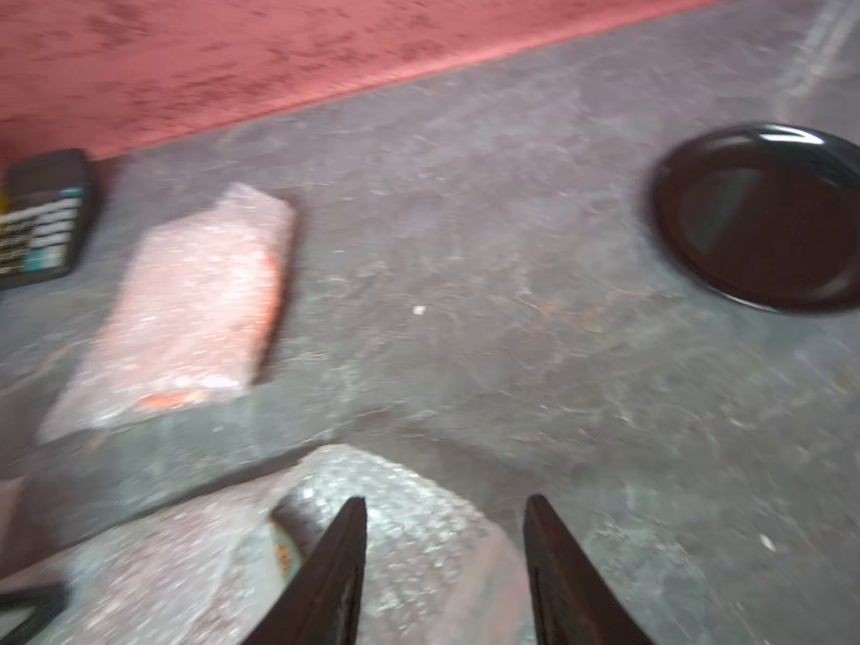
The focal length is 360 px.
Input: Would you need to slide right to line up with the bubble wrap near (177, 350)? Answer yes or no.
Output: no
Input: Moving forward 90 millimeters along where it's aimed, does the hand stay short of the bubble wrap near (177, 350)? Answer yes or no.
Output: yes
